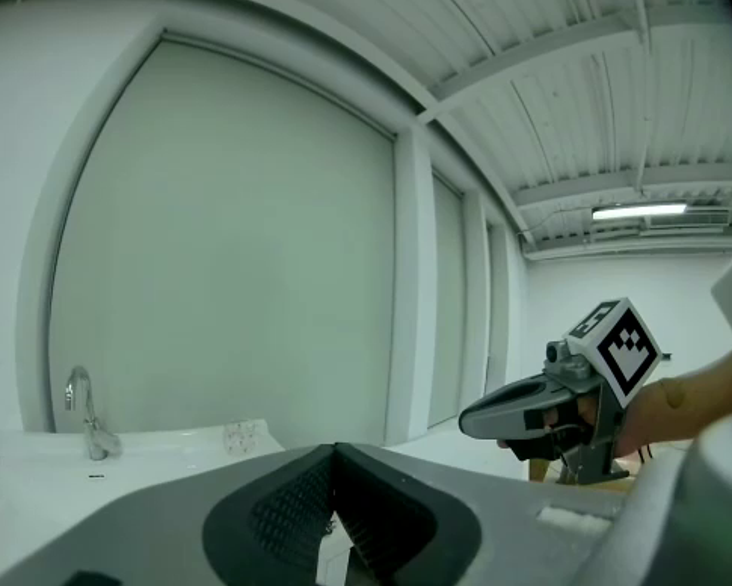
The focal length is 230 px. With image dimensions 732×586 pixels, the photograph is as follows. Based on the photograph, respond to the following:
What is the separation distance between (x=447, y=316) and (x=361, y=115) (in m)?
1.610

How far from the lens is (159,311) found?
57.5cm

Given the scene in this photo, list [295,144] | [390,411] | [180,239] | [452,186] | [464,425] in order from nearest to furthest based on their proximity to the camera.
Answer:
[464,425], [180,239], [295,144], [390,411], [452,186]

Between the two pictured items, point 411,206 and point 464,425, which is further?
point 411,206

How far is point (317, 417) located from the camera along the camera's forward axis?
938 millimetres

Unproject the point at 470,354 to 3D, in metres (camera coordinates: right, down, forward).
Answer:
(0.965, 0.537, 1.973)

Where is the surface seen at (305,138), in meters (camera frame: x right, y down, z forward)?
(-0.293, -0.825, 1.082)

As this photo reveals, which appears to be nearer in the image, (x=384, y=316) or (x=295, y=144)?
(x=295, y=144)

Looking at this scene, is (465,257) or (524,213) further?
(524,213)

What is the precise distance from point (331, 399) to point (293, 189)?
3.322ft

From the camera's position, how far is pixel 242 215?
2.692 feet

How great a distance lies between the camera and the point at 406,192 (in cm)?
147.7

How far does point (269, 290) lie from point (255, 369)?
12.59 inches

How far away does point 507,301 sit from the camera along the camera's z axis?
254.7cm

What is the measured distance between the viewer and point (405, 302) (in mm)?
1352

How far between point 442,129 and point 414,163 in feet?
2.377

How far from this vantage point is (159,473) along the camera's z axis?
31.6 centimetres

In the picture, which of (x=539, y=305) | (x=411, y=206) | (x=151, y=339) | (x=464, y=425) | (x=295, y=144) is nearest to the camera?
(x=464, y=425)

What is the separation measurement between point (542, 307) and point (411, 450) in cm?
360.4

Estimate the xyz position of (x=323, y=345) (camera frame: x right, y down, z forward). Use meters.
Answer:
(-0.193, 0.239, 1.013)

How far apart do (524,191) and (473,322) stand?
1.930m

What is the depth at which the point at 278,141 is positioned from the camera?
968 millimetres

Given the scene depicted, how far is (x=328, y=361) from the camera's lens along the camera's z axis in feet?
3.346
